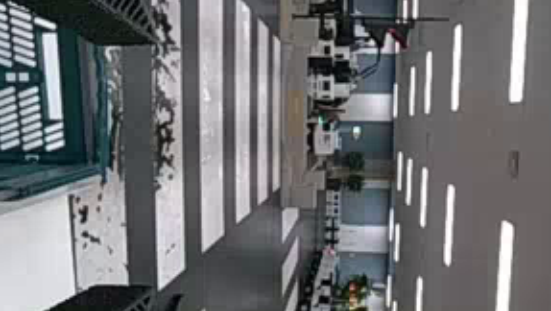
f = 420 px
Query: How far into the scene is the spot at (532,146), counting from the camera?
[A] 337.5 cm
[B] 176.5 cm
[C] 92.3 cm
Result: A
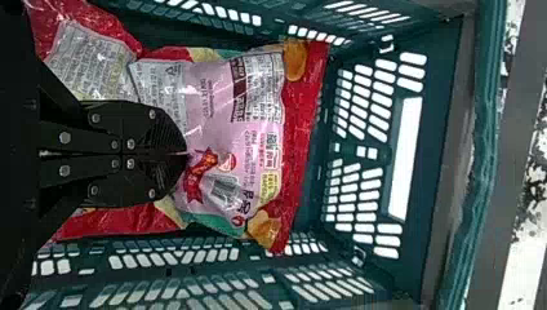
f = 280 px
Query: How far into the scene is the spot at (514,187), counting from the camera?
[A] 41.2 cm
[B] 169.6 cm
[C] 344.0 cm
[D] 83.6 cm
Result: B
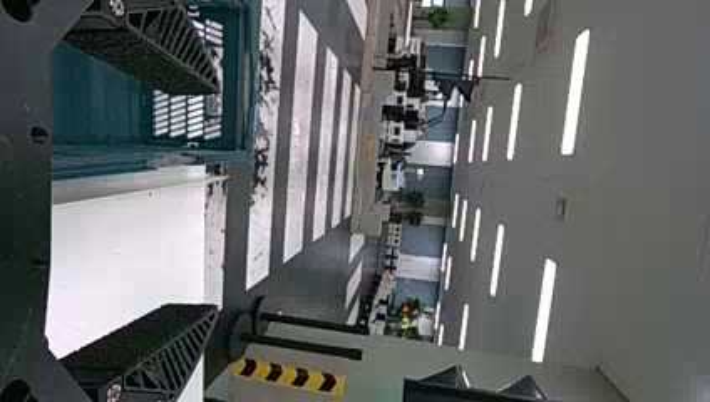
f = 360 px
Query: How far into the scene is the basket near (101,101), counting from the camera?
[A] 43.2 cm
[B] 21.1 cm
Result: A
